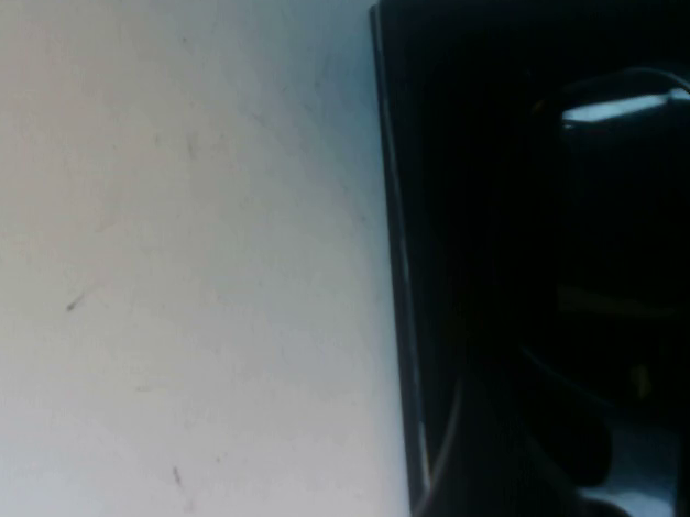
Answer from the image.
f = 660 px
**Measure the straight-line distance from the surface at [358, 56] to the surface at [331, 495].**
around 10 centimetres

**How far off is the surface at [214, 131] from whoever took this picture?**
around 15 centimetres

**distance from camera to the surface at [358, 56]?**
around 14 centimetres

**In this image, is the surface at [331, 495] over 7 centimetres away from the camera? (Y/N)**
Y

**Work out how far the surface at [164, 378] is from the camera's viewpoint.**
around 16 centimetres

**For the log: distance between the surface at [214, 131] and the surface at [164, 378]?**
around 6 centimetres

**How far is the surface at [229, 175] from where the picture was taken?**
around 15 centimetres

